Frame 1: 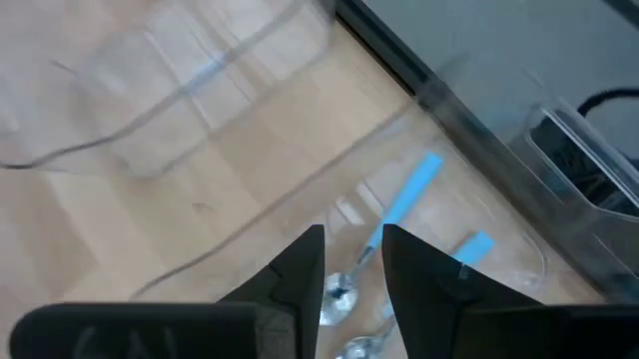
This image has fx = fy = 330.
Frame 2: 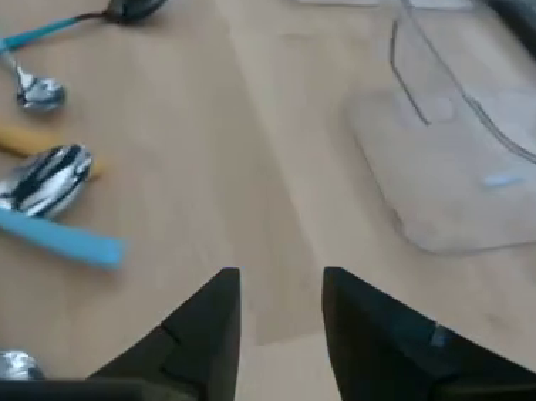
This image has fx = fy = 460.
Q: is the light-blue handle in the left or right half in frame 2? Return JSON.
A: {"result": "left"}
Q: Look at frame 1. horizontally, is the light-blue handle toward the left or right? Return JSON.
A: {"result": "right"}
